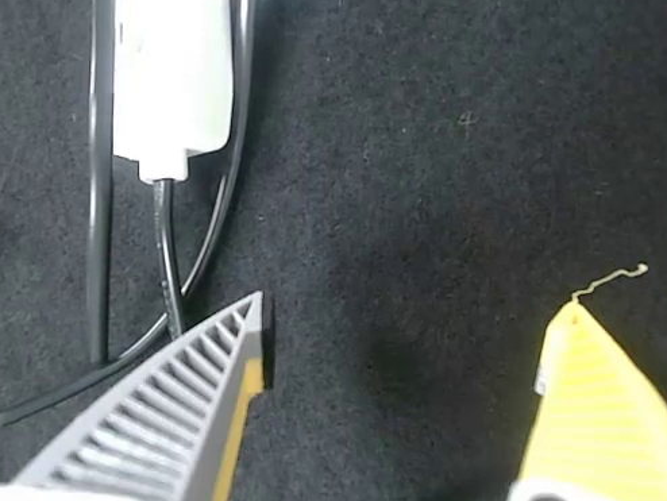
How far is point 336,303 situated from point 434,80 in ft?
0.185

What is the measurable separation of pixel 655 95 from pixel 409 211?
0.182 feet

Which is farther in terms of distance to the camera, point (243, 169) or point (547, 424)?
point (243, 169)

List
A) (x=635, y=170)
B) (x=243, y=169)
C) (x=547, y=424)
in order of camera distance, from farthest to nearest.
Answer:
(x=243, y=169), (x=635, y=170), (x=547, y=424)

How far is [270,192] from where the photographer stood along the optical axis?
0.150m

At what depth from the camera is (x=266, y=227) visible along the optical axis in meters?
0.150

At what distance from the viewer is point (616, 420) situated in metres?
0.102

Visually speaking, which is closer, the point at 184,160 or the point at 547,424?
the point at 547,424

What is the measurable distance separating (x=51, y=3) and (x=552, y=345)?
0.532 ft

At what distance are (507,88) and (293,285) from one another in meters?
0.066

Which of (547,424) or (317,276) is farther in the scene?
(317,276)

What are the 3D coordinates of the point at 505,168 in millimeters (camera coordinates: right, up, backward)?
(38, 18, -137)

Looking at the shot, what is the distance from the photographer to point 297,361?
0.146m

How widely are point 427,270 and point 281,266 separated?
3.5cm

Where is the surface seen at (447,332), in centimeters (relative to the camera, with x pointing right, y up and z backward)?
(2.5, -1.8, -13.8)

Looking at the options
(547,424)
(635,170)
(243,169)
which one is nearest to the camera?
(547,424)

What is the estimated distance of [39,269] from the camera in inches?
6.57

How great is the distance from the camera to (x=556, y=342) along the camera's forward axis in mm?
125

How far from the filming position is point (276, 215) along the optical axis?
0.491 ft

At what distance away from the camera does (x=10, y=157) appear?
0.566 feet

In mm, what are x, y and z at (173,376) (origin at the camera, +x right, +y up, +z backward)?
(-26, -20, -101)

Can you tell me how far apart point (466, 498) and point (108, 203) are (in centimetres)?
9.9

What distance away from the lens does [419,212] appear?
0.141m
